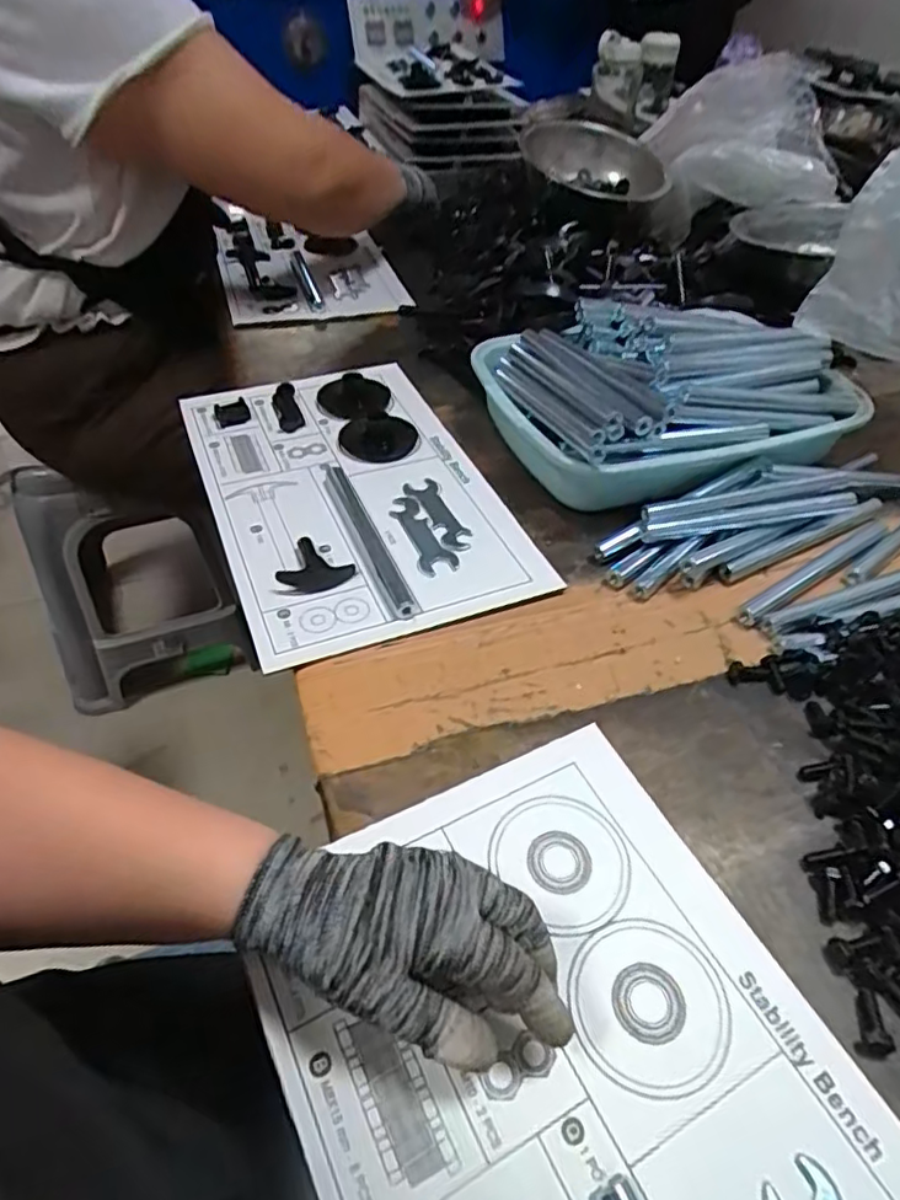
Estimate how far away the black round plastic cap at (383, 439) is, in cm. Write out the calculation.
Edge pixels: (339, 446), (419, 433)
Actual size across the line of sight ≈ 7.2 cm
Size in pixels = √((419 - 339)² + (446 - 433)²) = 81 px
Focal length ≈ 700 px
Depth = focal length × actual size / size in pixels = 700 × 7.2 / 81 = 62.2 cm
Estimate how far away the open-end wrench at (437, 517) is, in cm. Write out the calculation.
Edge pixels: (408, 484), (462, 551)
Actual size across the line of sight ≈ 6.8 cm
Size in pixels = √((462 - 408)² + (551 - 484)²) = 86 px
Depth = focal length × actual size / size in pixels = 700 × 6.8 / 86 = 55.3 cm
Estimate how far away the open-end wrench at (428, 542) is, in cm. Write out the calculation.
Edge pixels: (399, 499), (455, 571)
Actual size across the line of sight ≈ 7.2 cm
Size in pixels = √((455 - 399)² + (571 - 499)²) = 91 px
Depth = focal length × actual size / size in pixels = 700 × 7.2 / 91 = 55.4 cm
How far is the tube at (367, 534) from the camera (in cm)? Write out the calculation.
Edge pixels: (326, 468), (409, 620)
Actual size across the line of sight ≈ 13.1 cm
Size in pixels = √((409 - 326)² + (620 - 468)²) = 173 px
Depth = focal length × actual size / size in pixels = 700 × 13.1 / 173 = 53.0 cm
